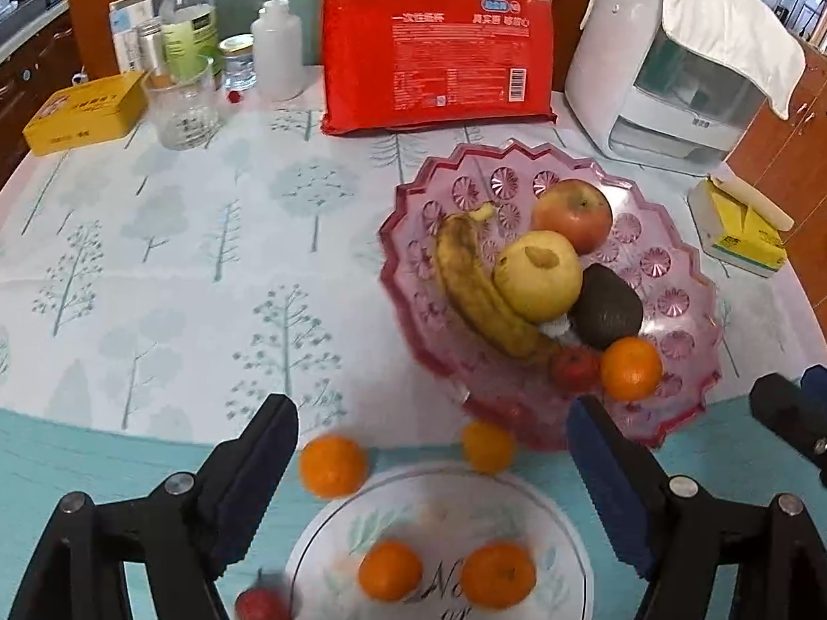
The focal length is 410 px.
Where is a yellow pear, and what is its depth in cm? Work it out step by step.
Location: (539, 269)
Opposite edges: (517, 239), (563, 314)
Size in the image = sqrt((563 - 517)^2 + (314 - 239)^2) = 88 px
Actual size ≈ 6.4 cm
Distance = focal length * actual size / size in the image = 410 * 6.4 / 88 = 29.8 cm
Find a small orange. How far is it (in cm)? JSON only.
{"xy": [498, 576], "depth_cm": 18.9}
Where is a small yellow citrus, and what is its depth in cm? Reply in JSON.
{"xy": [487, 445], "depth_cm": 24.4}
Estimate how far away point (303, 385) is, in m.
0.271
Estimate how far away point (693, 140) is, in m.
0.431
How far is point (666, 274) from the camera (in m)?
0.324
